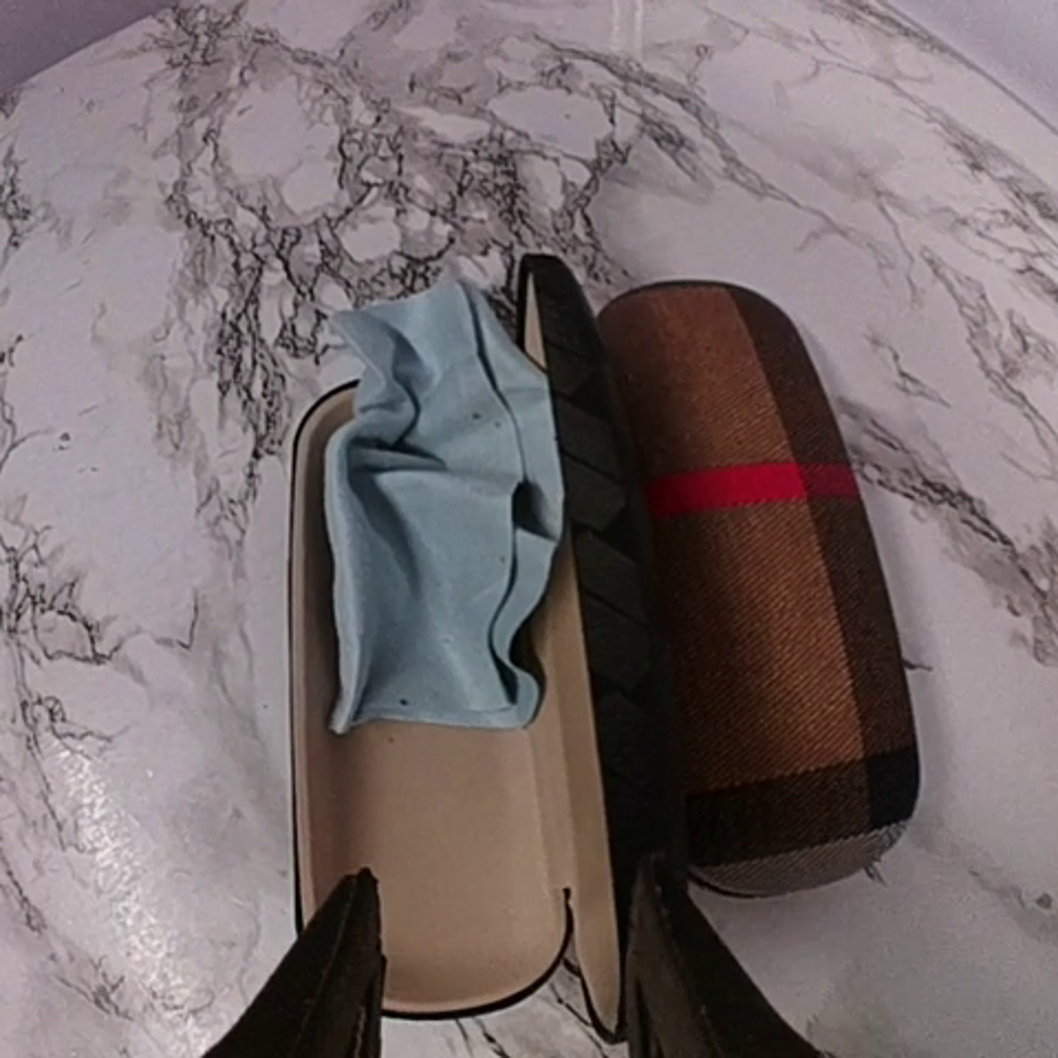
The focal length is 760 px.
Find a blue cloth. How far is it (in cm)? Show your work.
Pixel: (441, 468)
Opposite edges: (438, 285), (449, 724)
Size in pixels = √((449 - 438)² + (724 - 285)²) = 439 px
True size ≈ 11.5 cm
Depth = focal length × true size / size in pixels = 760 × 11.5 / 439 = 19.9 cm
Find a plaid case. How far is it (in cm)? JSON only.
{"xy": [801, 765], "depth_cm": 14.1}
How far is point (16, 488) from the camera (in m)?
0.225
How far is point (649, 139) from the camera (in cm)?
27.5
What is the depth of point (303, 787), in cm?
17.0
